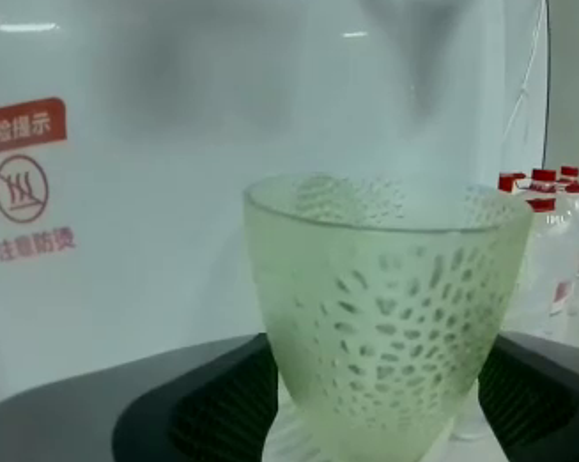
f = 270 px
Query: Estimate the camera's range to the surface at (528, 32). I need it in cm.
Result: ~59.6 cm.
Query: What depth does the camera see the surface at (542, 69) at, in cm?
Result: ~59.5 cm.
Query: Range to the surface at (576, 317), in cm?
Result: ~55.2 cm.
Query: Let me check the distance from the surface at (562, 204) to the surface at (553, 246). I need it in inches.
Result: ~4.7 in.
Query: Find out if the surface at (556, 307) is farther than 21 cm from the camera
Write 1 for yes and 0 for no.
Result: 1
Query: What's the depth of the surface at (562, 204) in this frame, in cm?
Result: ~39.3 cm.
